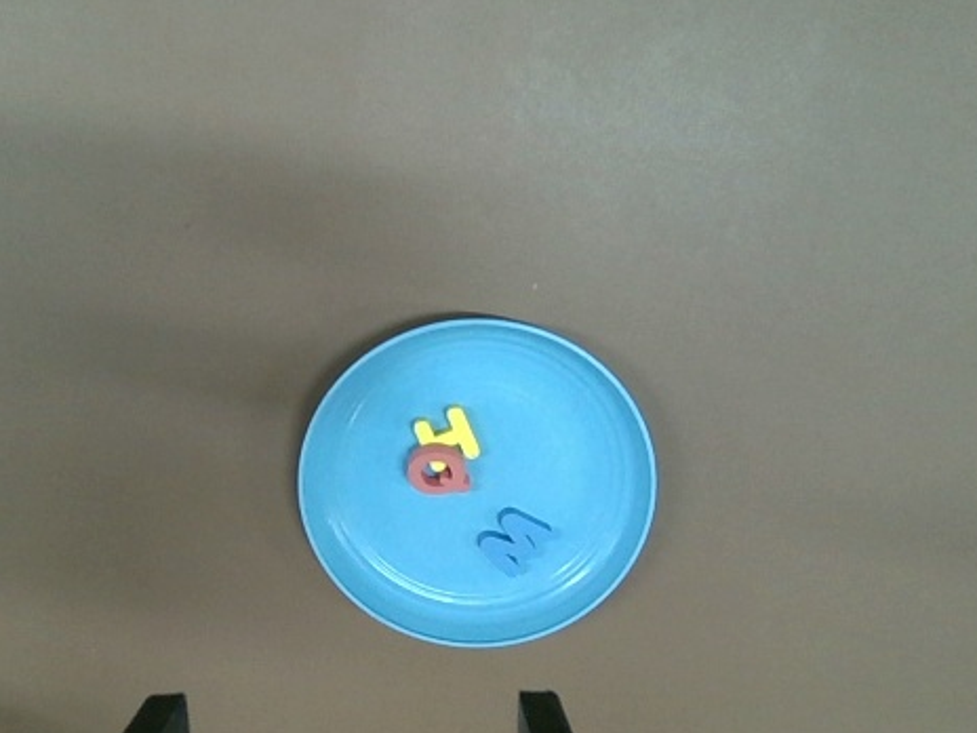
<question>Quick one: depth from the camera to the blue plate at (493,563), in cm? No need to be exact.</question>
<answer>48 cm</answer>
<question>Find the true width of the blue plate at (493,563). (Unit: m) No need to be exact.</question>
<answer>0.20 m</answer>
